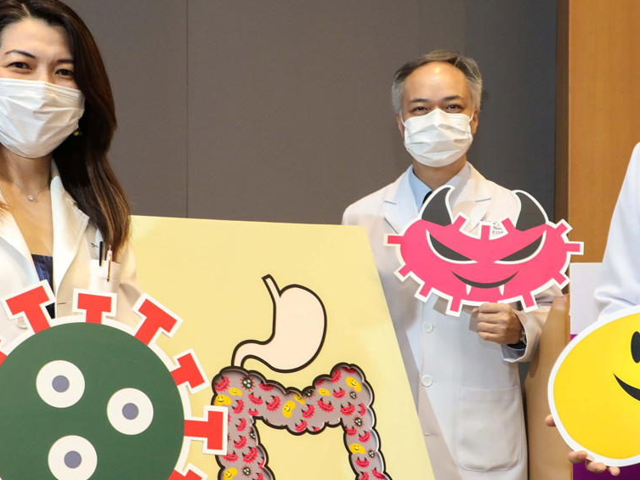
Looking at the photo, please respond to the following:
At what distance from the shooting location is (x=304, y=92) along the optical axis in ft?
11.6

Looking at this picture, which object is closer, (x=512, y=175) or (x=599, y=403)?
(x=599, y=403)

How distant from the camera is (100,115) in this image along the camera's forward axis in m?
1.86

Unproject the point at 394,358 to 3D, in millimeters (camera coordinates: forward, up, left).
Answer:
(2016, -285, -181)

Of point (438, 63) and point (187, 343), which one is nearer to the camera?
point (187, 343)

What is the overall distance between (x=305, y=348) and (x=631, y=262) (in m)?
0.77

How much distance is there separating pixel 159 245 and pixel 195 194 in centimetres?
158

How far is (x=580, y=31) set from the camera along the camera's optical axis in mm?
3363

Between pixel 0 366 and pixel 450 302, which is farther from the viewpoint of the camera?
pixel 450 302

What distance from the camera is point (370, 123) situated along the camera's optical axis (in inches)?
143

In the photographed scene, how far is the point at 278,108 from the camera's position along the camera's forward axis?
3.52 m

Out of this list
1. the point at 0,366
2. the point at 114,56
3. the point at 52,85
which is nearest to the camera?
the point at 0,366

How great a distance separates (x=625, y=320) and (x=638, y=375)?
0.11 m

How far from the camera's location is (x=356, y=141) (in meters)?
3.62

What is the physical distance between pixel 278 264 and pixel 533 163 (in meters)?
2.11

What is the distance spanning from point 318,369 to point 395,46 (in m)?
2.07

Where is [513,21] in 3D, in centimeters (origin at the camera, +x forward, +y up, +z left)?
(370, 99, -87)

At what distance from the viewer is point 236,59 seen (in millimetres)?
3463

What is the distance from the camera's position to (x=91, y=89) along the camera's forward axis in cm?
179

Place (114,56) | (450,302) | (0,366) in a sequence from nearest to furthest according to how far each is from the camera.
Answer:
(0,366) → (450,302) → (114,56)

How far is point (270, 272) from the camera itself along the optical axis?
78.1 inches

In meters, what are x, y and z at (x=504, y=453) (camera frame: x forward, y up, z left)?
(2.31, -0.60, -0.51)

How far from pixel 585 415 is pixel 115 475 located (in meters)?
0.85
